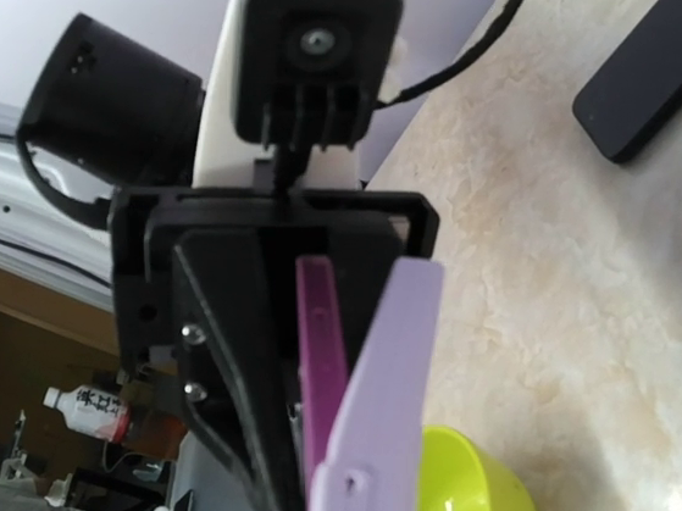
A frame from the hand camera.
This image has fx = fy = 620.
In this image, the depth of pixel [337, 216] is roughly 0.176 m.
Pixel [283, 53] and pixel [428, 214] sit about 0.080 m from each other.
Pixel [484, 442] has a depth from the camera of 0.327 m.
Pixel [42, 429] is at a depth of 4.416 m.
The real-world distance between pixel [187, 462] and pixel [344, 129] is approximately 0.845 m.
